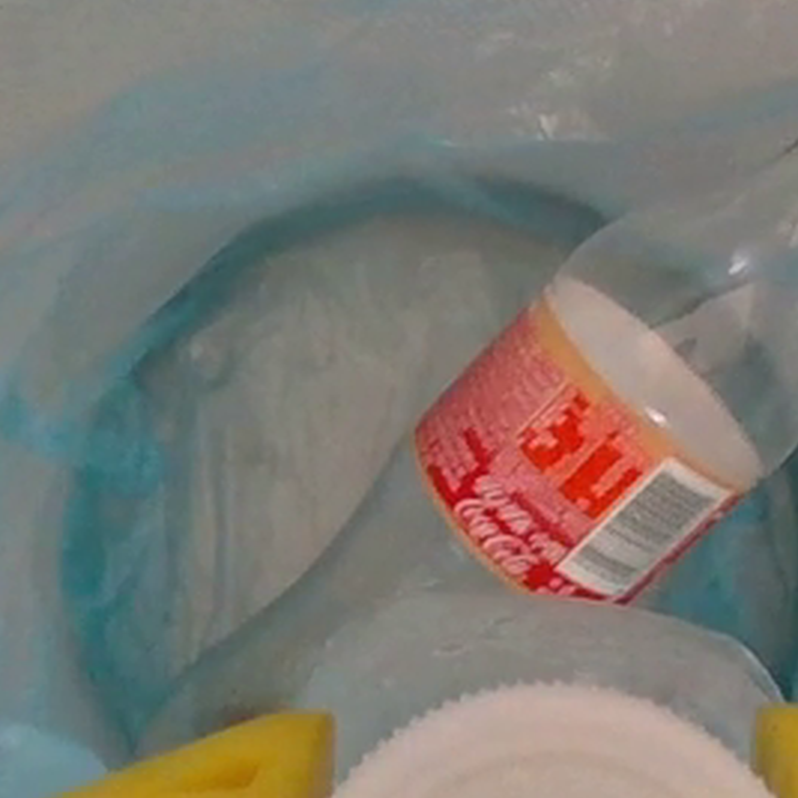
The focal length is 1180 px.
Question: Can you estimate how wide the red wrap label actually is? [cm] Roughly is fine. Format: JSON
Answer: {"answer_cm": 6}

